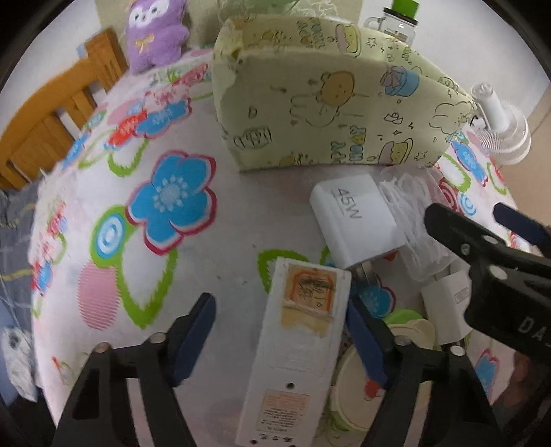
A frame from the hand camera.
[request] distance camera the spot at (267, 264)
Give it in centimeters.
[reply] 13.6cm.
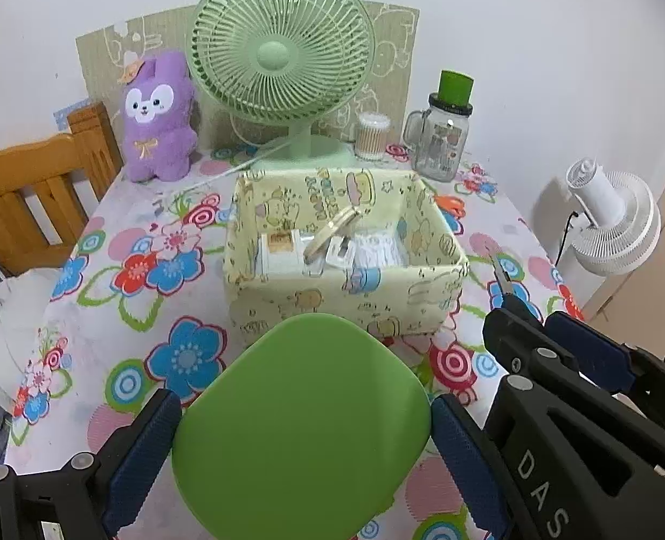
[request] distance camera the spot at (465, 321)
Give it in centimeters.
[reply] 33.9cm.
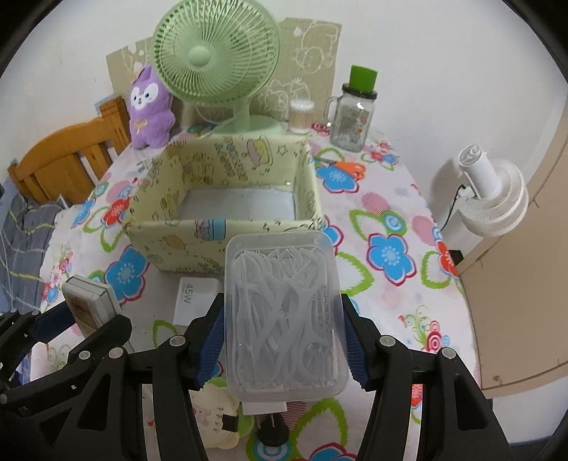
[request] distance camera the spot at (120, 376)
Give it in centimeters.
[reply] 4.8cm.
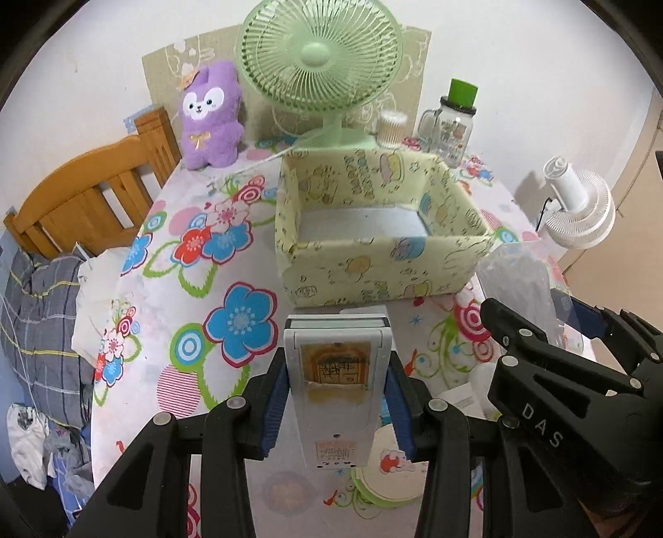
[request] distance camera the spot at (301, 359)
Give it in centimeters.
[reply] 10.1cm.
